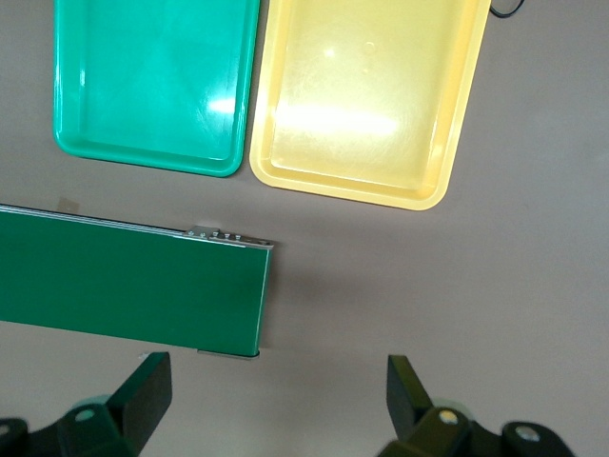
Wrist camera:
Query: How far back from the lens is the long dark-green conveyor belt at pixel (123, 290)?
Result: 18.7 inches
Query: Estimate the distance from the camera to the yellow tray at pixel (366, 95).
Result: 19.3 inches
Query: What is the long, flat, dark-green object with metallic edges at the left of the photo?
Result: A conveyor belt
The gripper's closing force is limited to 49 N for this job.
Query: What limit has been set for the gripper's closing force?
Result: The gripper's closing force is limited to 49 N.
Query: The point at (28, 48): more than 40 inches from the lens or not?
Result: nope
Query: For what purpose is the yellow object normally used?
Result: Holding or sorting items
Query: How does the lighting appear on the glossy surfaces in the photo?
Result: Overhead light produces bright, glaring reflections on the glossy surfaces.
